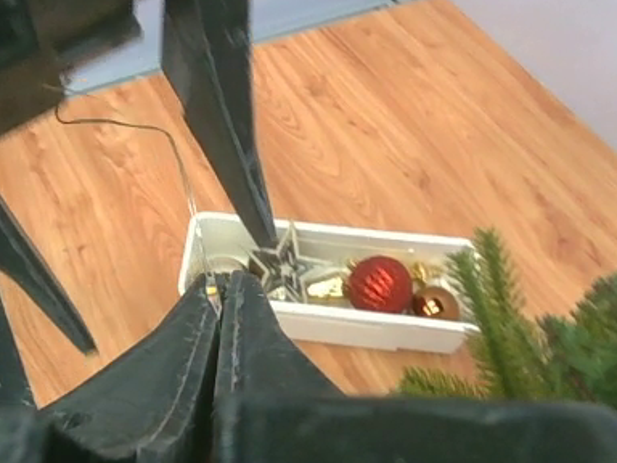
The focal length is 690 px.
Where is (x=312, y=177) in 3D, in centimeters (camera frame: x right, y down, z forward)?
(0.3, -6.1, 77.5)

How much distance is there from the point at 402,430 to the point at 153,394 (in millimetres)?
54

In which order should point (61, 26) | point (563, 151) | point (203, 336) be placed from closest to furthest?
1. point (203, 336)
2. point (61, 26)
3. point (563, 151)

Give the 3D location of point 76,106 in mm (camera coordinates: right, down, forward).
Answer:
(-279, -149, 800)

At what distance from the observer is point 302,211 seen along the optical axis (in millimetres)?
745

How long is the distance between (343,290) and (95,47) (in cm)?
45.3

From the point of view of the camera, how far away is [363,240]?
66.1 cm

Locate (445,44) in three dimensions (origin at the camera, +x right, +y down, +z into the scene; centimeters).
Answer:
(18.4, -25.5, 94.6)

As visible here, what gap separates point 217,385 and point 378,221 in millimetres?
668

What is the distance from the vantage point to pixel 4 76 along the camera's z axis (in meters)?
0.189

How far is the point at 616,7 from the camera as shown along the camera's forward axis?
0.783 m

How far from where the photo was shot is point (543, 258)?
745 mm

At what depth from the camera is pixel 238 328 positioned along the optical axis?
107mm

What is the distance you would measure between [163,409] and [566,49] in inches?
34.95

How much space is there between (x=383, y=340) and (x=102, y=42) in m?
0.462

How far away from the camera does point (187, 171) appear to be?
760 mm

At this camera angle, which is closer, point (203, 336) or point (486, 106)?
point (203, 336)

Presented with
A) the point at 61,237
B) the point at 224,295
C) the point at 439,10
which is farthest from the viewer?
the point at 439,10

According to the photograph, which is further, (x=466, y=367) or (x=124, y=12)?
(x=466, y=367)

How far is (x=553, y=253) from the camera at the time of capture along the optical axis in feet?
2.462

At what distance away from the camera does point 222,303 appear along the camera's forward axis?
0.122 meters

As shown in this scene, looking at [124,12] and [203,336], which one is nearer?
[203,336]

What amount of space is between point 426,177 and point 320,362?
0.267m
